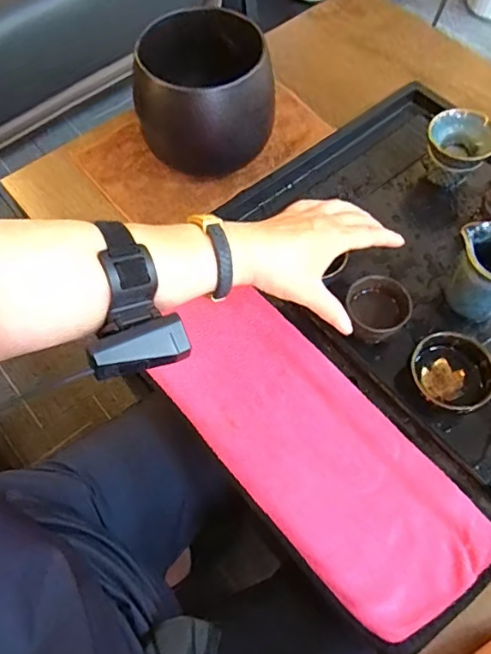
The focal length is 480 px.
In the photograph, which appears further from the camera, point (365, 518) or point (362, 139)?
point (362, 139)

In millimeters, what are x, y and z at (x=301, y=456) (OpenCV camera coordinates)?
(49, 114, 416)

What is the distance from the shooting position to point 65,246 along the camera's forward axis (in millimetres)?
315

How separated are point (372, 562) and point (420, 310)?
25.7 centimetres

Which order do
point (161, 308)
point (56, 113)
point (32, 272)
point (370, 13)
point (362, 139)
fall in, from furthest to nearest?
point (56, 113) > point (370, 13) > point (362, 139) > point (161, 308) > point (32, 272)

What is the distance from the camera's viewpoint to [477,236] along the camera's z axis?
17.89 inches

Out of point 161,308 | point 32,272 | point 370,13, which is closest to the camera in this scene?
point 32,272

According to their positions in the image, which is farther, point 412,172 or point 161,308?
point 412,172

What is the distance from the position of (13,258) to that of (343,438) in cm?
29.4

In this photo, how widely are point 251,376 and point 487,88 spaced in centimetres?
51.2

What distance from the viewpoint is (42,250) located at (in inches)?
12.01

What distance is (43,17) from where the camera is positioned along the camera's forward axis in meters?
1.057

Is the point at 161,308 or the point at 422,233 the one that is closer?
the point at 161,308

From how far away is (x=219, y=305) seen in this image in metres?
0.484

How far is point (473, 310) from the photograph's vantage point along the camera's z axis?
470 millimetres

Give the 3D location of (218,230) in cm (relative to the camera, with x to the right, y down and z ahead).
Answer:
(-2.0, -7.2, 37.8)

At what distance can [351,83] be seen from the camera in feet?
2.199

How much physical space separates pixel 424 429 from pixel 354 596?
0.556ft

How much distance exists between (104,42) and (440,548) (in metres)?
1.226

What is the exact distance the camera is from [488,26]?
5.248 ft

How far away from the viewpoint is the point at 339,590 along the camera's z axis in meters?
0.372

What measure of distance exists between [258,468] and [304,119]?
436 millimetres

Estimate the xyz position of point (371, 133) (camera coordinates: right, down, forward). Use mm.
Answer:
(159, -243, 641)
